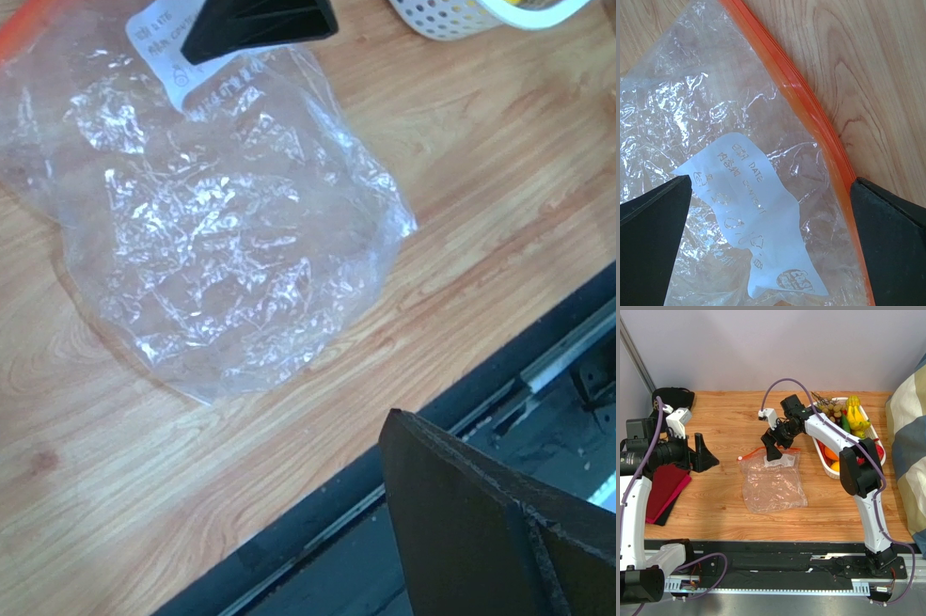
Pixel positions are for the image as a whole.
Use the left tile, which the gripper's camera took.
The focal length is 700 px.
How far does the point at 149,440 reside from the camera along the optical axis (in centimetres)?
41.0

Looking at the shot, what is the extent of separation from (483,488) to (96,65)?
38.5 cm

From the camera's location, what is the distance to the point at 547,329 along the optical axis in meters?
0.62

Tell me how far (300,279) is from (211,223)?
74 millimetres

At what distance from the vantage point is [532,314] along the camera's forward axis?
607 mm

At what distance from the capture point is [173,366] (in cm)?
42.3

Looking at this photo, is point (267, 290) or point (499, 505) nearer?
point (499, 505)

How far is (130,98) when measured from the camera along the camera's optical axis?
0.42m

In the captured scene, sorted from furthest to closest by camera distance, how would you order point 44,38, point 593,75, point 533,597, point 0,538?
point 593,75, point 44,38, point 0,538, point 533,597

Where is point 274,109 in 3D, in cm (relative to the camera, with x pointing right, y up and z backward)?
(-2.4, 13.5, -48.2)

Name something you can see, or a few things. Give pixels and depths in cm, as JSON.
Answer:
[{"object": "zipper", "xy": [19, 30], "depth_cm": 38.6}]

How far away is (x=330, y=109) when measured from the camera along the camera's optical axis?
0.51 meters

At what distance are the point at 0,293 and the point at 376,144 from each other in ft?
0.97

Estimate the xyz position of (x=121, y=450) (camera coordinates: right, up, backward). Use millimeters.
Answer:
(-111, -86, -400)

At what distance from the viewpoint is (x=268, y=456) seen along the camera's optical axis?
45.6cm

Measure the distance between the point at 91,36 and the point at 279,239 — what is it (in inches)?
6.85

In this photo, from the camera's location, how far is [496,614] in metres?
0.10

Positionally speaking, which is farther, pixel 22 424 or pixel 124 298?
pixel 124 298
